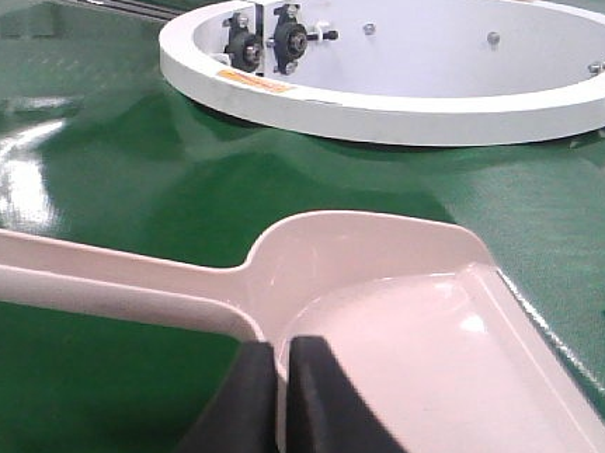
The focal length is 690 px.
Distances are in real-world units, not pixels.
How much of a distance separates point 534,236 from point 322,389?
0.41m

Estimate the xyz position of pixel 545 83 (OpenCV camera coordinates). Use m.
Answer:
(0.357, -0.211, 1.028)

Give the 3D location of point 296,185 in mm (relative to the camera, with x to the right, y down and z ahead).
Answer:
(-4, -32, 544)

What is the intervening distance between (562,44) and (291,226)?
0.79 metres

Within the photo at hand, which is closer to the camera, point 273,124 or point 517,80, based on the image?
point 273,124

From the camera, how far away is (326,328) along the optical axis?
0.38 meters

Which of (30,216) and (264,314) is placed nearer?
(264,314)

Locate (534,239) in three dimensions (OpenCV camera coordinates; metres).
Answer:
(0.159, 0.009, 0.480)

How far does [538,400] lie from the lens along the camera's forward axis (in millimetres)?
334

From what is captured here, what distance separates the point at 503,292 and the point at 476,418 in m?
0.11

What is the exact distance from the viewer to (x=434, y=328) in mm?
380

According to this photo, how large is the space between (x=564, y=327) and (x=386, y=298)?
0.10 metres

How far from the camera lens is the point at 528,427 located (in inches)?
12.57

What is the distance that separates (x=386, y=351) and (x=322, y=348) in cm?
24.6

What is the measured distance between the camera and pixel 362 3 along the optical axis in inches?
44.28

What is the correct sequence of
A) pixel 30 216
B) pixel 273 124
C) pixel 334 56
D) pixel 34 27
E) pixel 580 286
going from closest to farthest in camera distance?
pixel 580 286, pixel 30 216, pixel 273 124, pixel 34 27, pixel 334 56

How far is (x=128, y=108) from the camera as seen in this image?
2.266 feet

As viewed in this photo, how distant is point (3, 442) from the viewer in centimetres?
30.1

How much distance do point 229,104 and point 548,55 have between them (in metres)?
0.58

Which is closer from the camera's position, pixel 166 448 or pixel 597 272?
pixel 166 448

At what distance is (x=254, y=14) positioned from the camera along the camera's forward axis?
100.2 cm

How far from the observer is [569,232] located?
0.49 meters

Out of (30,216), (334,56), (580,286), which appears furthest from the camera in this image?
(334,56)
